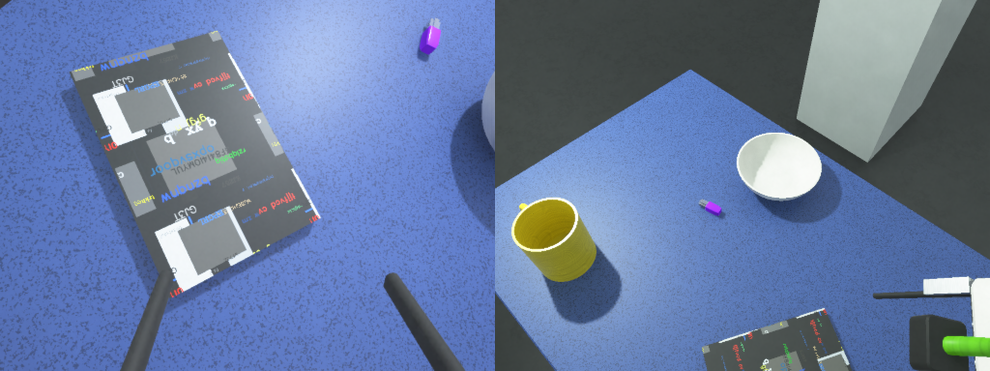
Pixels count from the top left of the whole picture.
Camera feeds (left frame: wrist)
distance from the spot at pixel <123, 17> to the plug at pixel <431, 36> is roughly 12 inches
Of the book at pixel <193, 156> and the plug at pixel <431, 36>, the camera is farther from the plug.
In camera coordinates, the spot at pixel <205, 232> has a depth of 9 inches.
